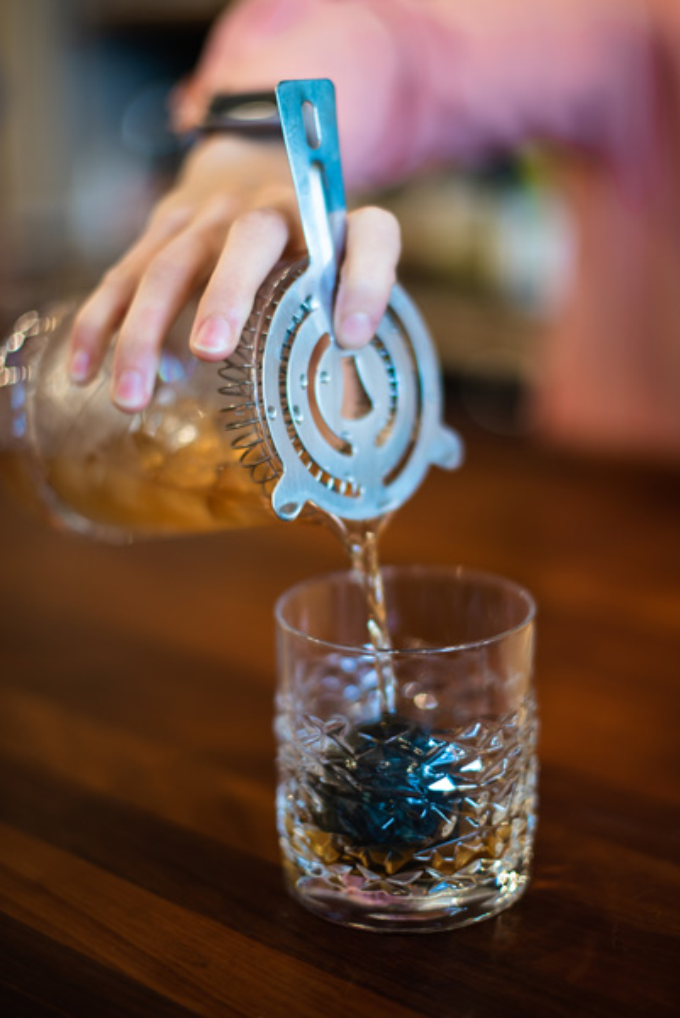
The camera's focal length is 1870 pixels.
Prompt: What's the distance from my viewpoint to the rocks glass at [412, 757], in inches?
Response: The camera is 22.7 inches from the rocks glass at [412, 757].

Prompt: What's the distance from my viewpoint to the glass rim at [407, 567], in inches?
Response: The camera is 26.0 inches from the glass rim at [407, 567].

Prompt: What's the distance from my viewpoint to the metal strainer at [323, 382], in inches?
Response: The camera is 23.6 inches from the metal strainer at [323, 382].

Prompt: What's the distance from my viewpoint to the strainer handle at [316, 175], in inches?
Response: The camera is 24.3 inches from the strainer handle at [316, 175].

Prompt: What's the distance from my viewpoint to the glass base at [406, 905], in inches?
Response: The camera is 22.9 inches from the glass base at [406, 905].

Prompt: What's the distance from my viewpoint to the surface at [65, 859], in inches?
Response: The camera is 24.6 inches from the surface at [65, 859].

